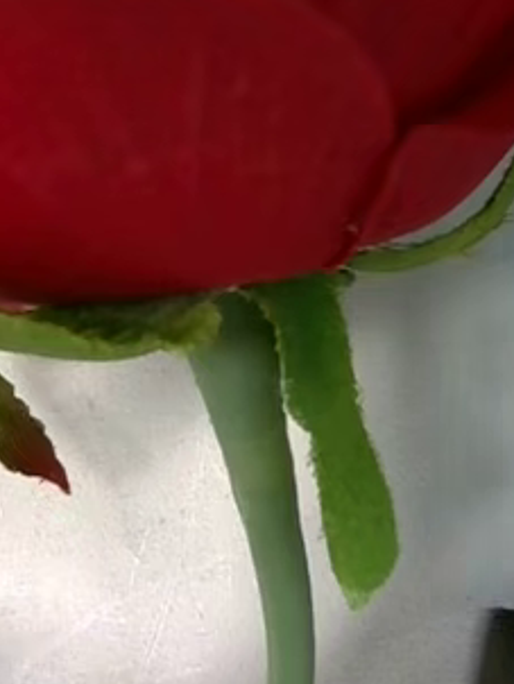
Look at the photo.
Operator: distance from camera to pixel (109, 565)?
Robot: 0.115 metres
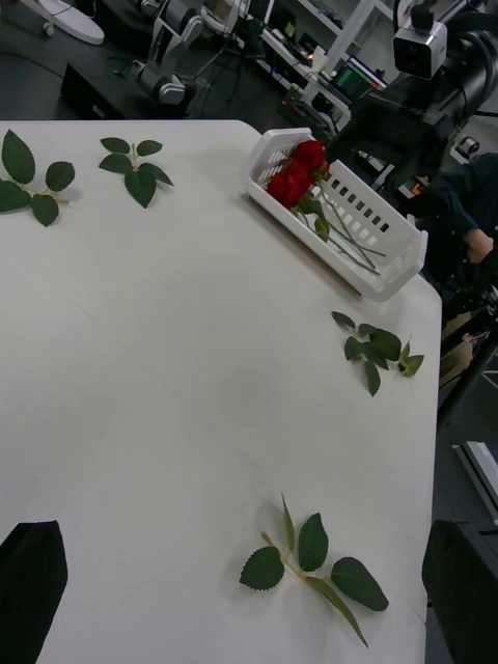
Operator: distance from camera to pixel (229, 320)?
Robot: 0.511 metres
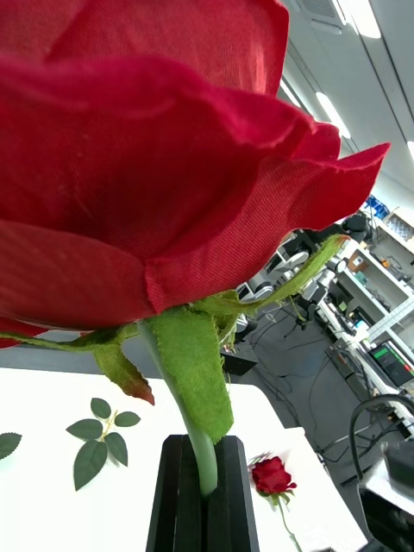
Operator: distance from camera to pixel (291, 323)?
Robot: 4.619 metres
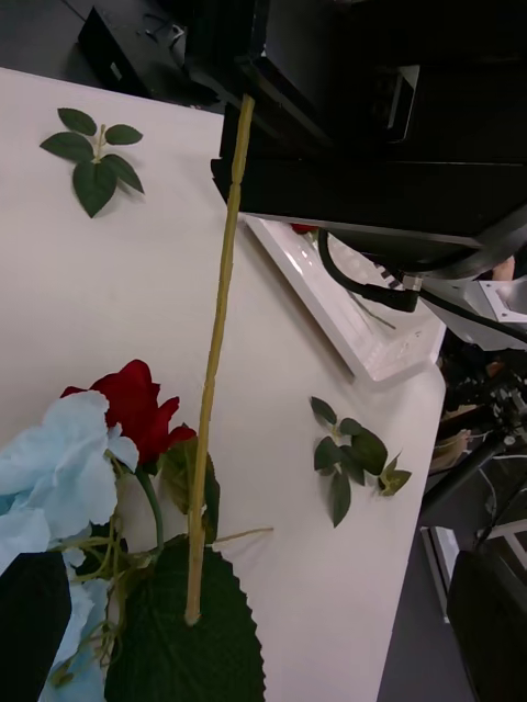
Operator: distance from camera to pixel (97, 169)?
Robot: 0.458 metres
